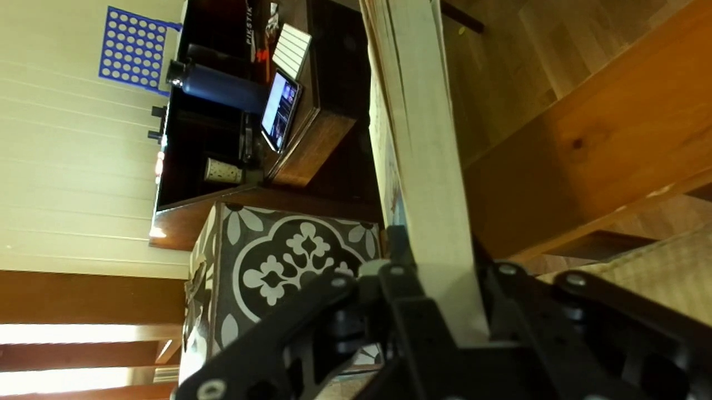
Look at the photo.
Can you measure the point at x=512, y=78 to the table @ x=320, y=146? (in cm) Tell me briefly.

Roughly 72.1 centimetres in a straight line.

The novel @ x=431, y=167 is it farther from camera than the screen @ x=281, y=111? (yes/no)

no

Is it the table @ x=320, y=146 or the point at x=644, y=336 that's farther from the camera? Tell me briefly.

Farther: the table @ x=320, y=146

